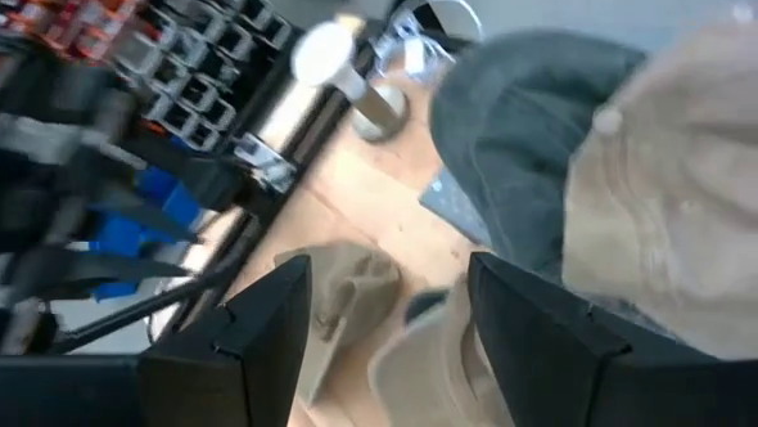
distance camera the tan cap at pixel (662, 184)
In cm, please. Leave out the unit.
22.3
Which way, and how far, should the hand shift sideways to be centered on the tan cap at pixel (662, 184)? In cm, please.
16.1 right
